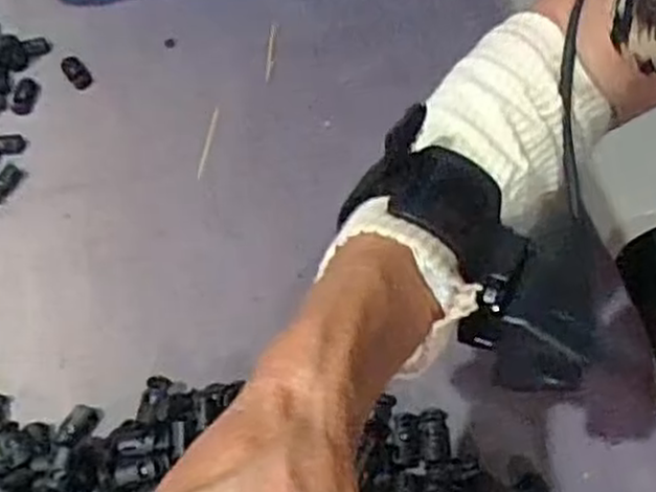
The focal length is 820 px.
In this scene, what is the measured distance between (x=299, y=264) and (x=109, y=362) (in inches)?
4.82

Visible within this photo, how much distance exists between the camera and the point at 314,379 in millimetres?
220

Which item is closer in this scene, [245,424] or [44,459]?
[245,424]

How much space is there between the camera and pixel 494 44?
333 mm

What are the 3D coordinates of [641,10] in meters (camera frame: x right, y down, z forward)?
(0.113, -0.085, 0.285)

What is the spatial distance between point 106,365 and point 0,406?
0.193ft

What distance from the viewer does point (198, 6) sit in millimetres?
639

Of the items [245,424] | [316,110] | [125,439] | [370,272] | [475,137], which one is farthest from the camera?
[316,110]

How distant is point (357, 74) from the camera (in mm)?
587

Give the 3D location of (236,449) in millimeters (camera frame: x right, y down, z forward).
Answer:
(-22, 50, 205)

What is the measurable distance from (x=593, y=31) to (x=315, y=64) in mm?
298

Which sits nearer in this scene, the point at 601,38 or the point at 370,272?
the point at 370,272

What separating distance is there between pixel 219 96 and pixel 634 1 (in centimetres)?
34.5

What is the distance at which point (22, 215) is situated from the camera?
1.817 ft

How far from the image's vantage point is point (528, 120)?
1.026 ft

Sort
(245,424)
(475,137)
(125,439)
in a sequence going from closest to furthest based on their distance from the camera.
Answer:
(245,424), (475,137), (125,439)

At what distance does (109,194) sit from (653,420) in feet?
1.198

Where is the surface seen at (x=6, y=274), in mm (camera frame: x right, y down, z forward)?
(-199, 18, 533)

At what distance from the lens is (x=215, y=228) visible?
532mm

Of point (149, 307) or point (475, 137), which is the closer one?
point (475, 137)

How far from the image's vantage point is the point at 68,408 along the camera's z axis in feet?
1.546

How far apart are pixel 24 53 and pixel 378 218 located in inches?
17.37

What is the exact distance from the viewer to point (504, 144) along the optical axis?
11.94 inches
